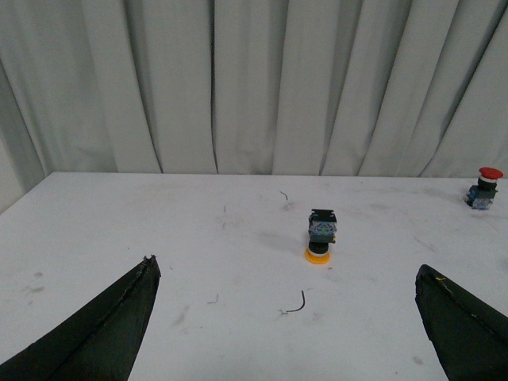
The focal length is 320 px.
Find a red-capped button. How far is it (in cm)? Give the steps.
Position in the image: (490, 174)
Opposite edges: (481, 173), (502, 173)
Size in pixels = 502 - 481 = 21 px
Real size ~ 3.6 cm
Distance = focal length * real size / size in pixels = 320 * 3.6 / 21 = 54.9 cm
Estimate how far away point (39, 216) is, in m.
0.554
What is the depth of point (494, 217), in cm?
58.4
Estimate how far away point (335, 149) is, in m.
0.654
